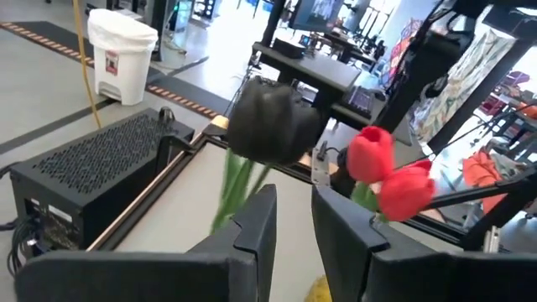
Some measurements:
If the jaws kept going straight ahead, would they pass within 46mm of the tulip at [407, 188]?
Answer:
No
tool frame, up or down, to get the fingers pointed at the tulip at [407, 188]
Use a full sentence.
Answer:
In the gripper's own frame, pointing straight at the tulip at [407, 188] requires the gripper to move down.
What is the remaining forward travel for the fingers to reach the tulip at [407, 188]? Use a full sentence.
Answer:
In the gripper's forward direction, the gap from the tips to the tulip at [407, 188] measures 6.5cm.
